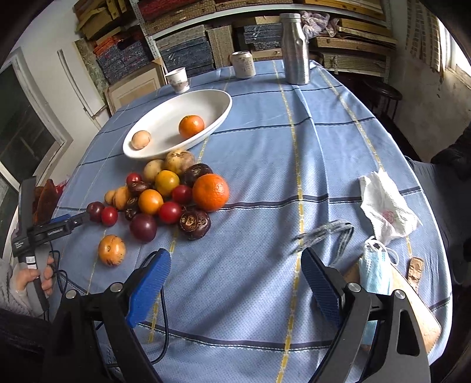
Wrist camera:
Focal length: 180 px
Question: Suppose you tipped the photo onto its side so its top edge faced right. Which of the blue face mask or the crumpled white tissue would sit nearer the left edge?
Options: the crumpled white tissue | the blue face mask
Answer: the blue face mask

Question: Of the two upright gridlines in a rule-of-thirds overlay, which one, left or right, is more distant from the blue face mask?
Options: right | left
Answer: left

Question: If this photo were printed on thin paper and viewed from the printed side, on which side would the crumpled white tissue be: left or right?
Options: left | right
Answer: right

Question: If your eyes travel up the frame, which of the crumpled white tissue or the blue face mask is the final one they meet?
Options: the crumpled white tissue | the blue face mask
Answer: the crumpled white tissue

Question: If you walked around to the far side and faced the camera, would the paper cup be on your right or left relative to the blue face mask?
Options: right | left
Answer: right

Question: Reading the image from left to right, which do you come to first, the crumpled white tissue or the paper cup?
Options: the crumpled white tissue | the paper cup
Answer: the paper cup

